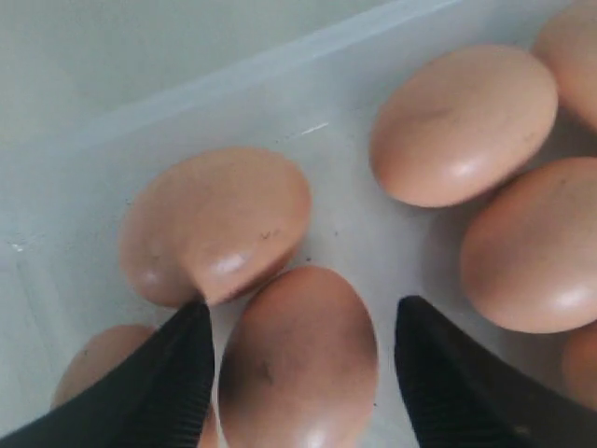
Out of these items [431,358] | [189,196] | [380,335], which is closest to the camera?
[431,358]

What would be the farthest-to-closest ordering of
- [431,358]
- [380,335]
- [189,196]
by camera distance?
[380,335], [189,196], [431,358]

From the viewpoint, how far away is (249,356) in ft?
0.371

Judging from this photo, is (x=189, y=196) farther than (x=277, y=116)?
No

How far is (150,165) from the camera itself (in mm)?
168

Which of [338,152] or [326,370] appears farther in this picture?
[338,152]

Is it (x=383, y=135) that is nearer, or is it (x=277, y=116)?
(x=383, y=135)

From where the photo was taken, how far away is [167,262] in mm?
119

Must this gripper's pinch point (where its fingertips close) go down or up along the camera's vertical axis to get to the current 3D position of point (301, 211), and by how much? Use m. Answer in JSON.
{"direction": "up", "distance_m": 0.032}

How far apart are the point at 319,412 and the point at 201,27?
14.0cm

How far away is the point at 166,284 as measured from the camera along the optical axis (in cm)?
12.0

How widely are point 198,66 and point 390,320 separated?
12.0 cm

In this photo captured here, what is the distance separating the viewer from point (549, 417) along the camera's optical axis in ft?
0.215

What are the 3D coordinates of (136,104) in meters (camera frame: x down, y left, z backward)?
(-0.038, 0.059, -0.171)

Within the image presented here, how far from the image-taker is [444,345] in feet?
0.290

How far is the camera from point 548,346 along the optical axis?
16.0cm

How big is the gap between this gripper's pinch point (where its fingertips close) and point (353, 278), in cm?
4.8

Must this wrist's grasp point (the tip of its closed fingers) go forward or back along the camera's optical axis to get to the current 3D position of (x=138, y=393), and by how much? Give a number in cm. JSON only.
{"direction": "back", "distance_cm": 4.4}

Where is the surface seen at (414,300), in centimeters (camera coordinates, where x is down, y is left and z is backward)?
(2.3, -2.8, -11.2)

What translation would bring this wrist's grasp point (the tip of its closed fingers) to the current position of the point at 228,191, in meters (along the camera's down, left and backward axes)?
(-0.037, 0.020, -0.002)

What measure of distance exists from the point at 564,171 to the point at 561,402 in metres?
0.079

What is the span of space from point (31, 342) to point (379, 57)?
0.161m

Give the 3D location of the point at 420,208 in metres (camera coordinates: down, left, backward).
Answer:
(0.001, -0.045, -0.167)

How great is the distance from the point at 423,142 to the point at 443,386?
0.070 meters

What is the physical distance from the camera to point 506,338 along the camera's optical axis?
0.161 metres

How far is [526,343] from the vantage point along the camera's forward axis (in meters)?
0.161
